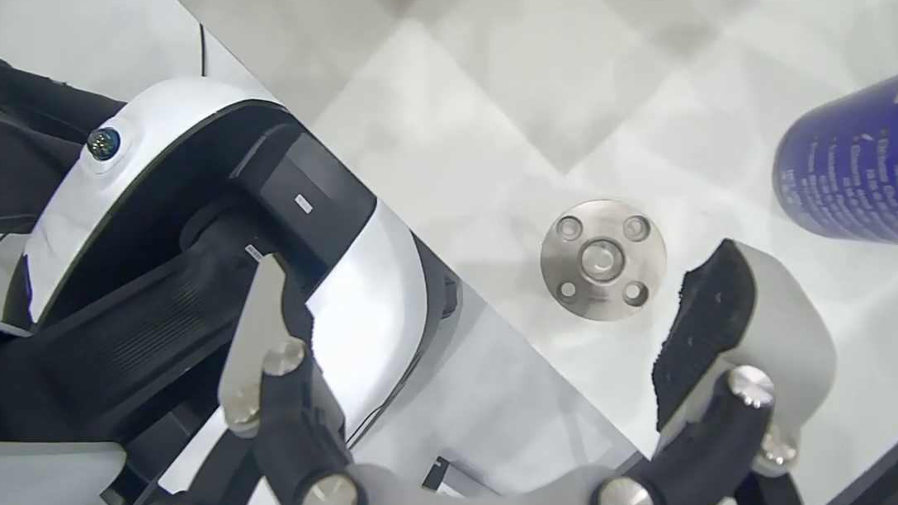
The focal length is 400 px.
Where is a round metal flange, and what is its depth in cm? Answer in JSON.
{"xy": [602, 252], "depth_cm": 19.3}
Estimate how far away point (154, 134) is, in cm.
51.5
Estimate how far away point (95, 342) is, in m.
0.484
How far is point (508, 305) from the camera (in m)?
0.210
